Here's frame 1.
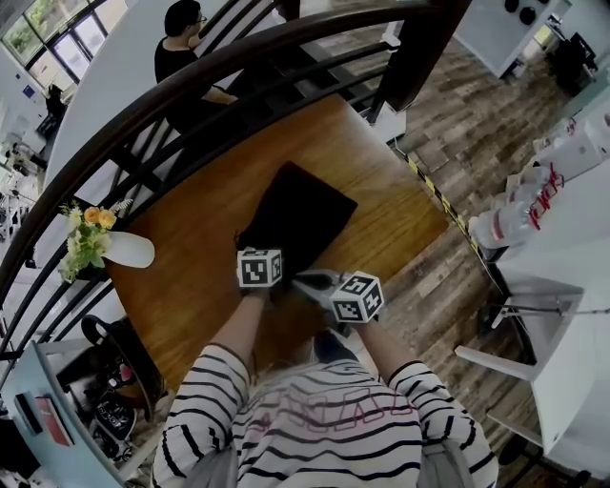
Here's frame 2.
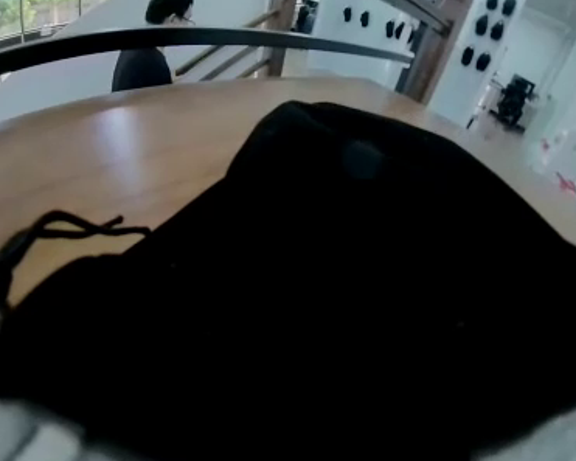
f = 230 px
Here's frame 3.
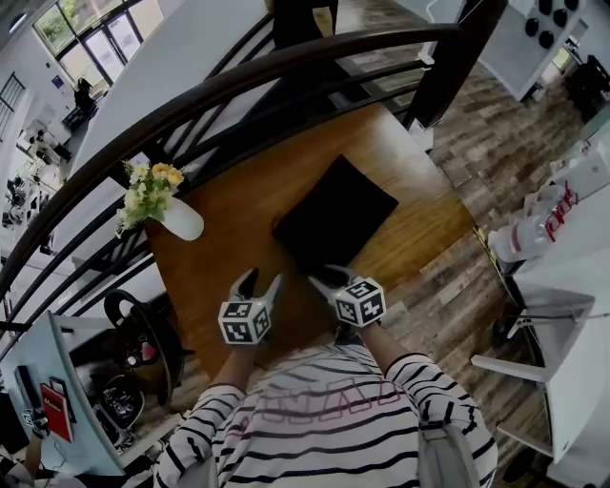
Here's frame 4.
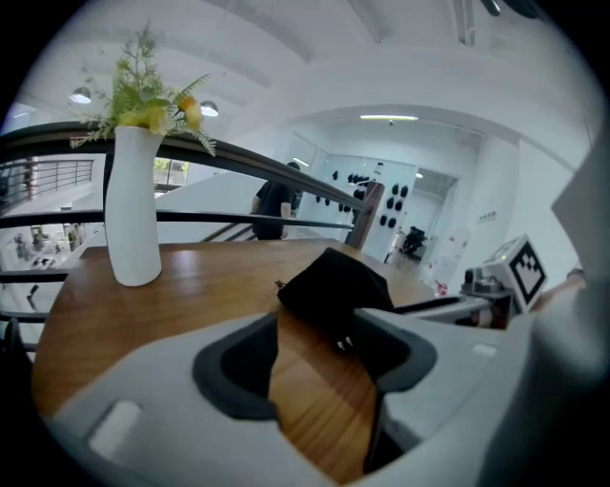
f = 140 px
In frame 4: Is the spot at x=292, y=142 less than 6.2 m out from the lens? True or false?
true
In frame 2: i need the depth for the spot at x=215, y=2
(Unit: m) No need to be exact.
1.2 m or so.
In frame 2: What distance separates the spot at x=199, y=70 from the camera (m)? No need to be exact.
I'd estimate 1.5 m.
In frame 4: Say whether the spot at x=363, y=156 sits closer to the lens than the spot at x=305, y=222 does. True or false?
false
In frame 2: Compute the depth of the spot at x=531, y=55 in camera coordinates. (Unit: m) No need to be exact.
Around 1.6 m.
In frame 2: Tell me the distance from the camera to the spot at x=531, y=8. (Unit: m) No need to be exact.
Looks like 1.2 m.
